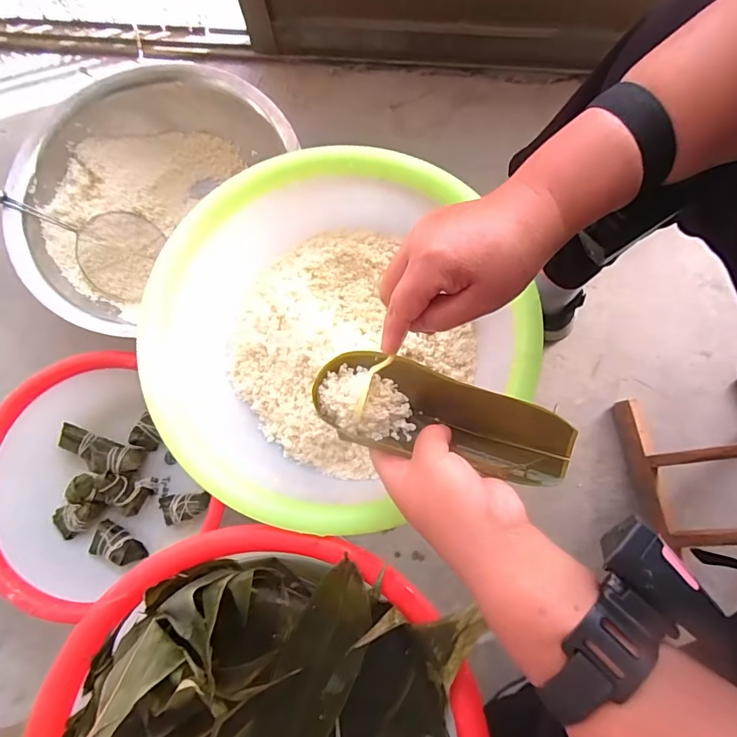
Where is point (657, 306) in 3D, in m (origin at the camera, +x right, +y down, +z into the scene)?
(0.481, -0.102, 0.744)

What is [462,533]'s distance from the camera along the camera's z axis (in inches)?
10.48

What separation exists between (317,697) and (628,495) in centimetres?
55.4

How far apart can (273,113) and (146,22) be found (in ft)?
1.280

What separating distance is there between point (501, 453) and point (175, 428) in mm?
280

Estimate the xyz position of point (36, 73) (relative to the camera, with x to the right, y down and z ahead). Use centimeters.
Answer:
(-63.4, -56.2, 89.8)

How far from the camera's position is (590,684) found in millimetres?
221

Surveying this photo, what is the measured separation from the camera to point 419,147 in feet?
2.860

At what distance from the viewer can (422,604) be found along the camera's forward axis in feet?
1.210

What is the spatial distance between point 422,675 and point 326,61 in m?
0.962

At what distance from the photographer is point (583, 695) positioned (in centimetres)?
22.3

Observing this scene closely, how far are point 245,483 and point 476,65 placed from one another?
81.1 cm

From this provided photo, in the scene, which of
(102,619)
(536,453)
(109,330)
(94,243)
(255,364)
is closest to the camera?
(536,453)

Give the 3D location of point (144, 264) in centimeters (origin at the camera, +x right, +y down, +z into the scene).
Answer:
(-37.9, -17.6, 78.6)

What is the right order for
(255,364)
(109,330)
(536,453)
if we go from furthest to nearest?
1. (109,330)
2. (255,364)
3. (536,453)

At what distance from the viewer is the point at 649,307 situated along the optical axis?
2.438 feet

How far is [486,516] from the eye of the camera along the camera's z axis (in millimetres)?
273

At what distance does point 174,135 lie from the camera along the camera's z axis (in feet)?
2.640

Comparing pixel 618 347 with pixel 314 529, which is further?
pixel 618 347

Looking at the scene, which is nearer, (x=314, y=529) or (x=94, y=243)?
(x=314, y=529)

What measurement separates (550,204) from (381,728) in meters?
0.448

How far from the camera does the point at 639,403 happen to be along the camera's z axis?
2.369ft

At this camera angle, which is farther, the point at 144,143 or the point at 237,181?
the point at 144,143
